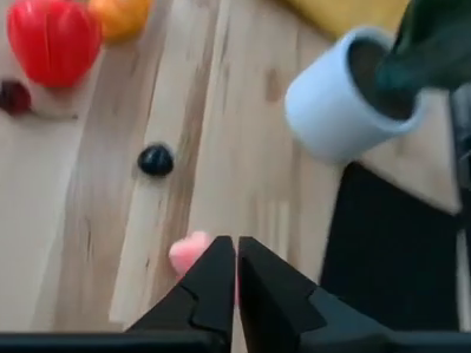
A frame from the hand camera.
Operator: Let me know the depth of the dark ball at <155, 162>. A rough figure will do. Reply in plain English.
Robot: Seen from the camera, the dark ball at <155, 162> lies at a depth of 10 inches.
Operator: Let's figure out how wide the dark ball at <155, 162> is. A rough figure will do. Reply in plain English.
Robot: A grasp on the dark ball at <155, 162> requires a jaw opening of about 1 inch.
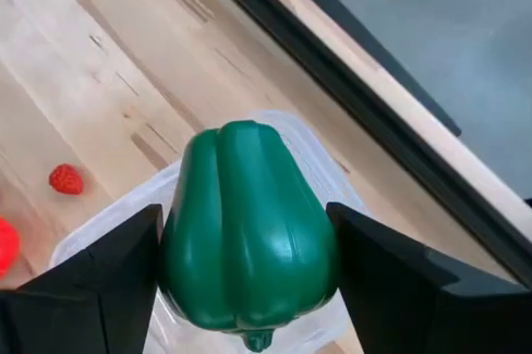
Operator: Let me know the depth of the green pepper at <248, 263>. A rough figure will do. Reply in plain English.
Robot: Seen from the camera, the green pepper at <248, 263> lies at a depth of 3 inches.
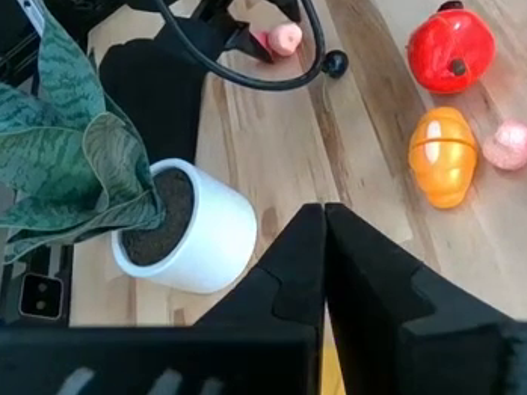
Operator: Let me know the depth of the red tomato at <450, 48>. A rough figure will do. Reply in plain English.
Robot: Seen from the camera, the red tomato at <450, 48> lies at a depth of 13 inches.
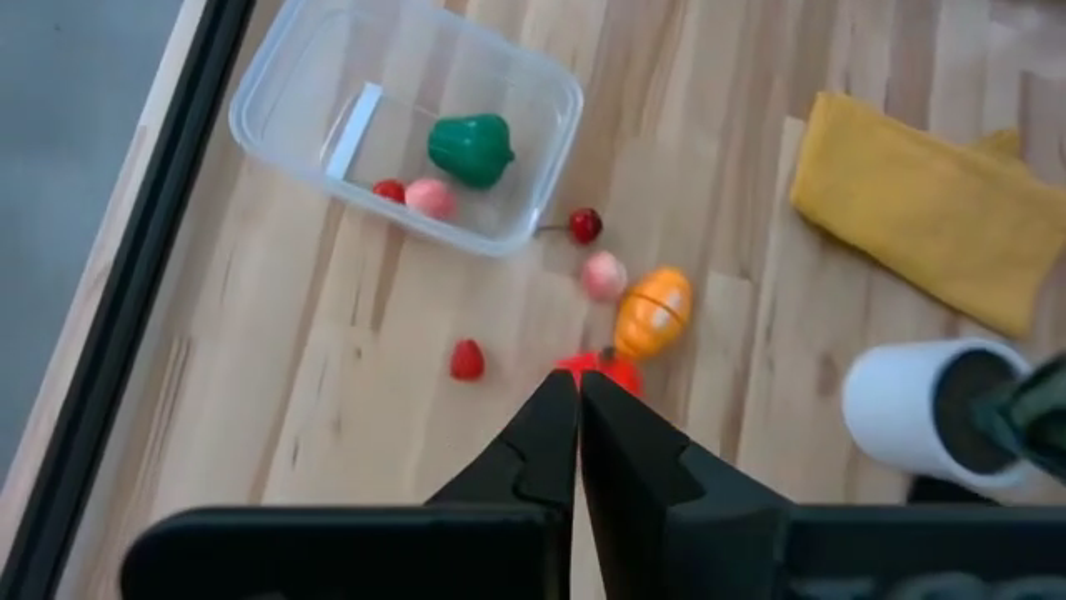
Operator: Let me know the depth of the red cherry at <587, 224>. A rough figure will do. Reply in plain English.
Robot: Seen from the camera, the red cherry at <587, 224> lies at a depth of 15 inches.
